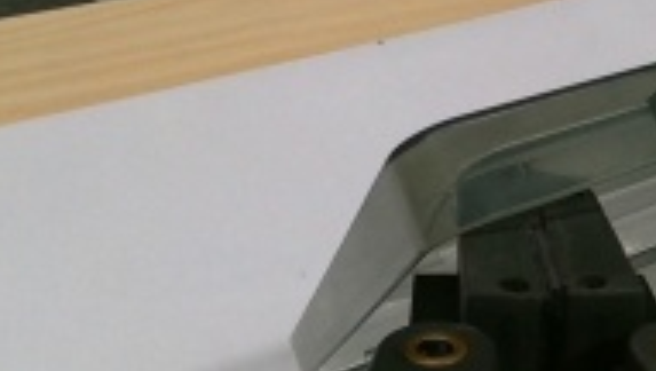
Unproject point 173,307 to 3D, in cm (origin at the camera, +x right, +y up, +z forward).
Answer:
(-5.0, -4.1, 25.9)

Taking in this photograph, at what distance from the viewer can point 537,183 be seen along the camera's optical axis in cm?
9.0

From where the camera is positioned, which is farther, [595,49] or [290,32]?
[290,32]

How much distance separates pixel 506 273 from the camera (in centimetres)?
8.3

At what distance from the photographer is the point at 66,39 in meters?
0.385

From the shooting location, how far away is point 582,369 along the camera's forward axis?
0.077 metres

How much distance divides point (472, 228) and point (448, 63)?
263 millimetres

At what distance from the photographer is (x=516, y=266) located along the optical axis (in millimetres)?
85

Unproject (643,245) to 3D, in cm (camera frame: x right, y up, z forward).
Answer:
(10.1, -1.9, 22.5)

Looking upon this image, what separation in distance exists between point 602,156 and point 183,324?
0.189 metres

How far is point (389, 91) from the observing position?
0.331m

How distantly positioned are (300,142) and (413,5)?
13.9 cm

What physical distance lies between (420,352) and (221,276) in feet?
0.652

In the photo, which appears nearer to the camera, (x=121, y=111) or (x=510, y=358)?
(x=510, y=358)

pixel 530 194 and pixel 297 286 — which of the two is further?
pixel 297 286

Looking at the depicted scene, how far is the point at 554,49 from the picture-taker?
349 mm

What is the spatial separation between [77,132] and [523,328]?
26.6 centimetres

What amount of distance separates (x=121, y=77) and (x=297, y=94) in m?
0.088

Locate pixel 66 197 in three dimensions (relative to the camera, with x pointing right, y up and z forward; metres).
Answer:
(-0.092, -0.005, 0.292)

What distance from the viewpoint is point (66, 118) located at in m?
0.320

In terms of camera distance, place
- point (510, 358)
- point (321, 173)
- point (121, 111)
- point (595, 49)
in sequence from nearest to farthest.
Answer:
1. point (510, 358)
2. point (321, 173)
3. point (121, 111)
4. point (595, 49)

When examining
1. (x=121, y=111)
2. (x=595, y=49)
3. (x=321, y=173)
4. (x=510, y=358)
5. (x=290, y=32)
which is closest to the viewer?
(x=510, y=358)

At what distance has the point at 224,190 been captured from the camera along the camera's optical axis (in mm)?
294
